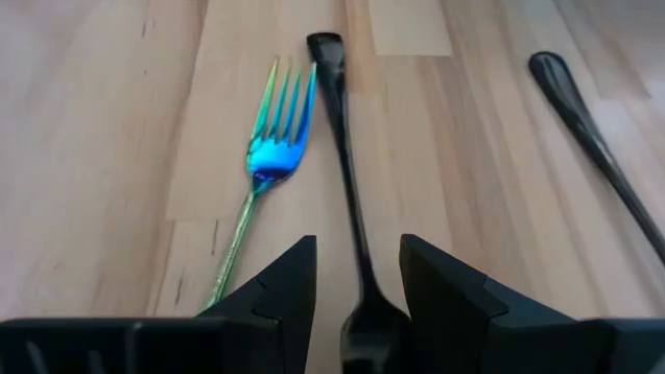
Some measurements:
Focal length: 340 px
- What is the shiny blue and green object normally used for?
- Picking up food to eat
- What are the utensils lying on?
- A wooden surface
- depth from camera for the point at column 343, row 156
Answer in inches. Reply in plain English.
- The range from the camera to the point at column 343, row 156 is 6 inches.
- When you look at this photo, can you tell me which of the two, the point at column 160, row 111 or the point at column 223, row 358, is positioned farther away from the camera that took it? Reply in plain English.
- Comparing the point at column 223, row 358 and the point at column 160, row 111, the more distant object is the point at column 160, row 111.
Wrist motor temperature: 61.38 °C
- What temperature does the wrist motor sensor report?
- 61.38 °C
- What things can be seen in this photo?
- A multicoloured fork, two black utensils partly in view, a wooden surface and the black gripper fingers.
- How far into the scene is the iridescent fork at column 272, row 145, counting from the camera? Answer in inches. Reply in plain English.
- In this image, the depth of the iridescent fork at column 272, row 145 is roughly 6 inches.
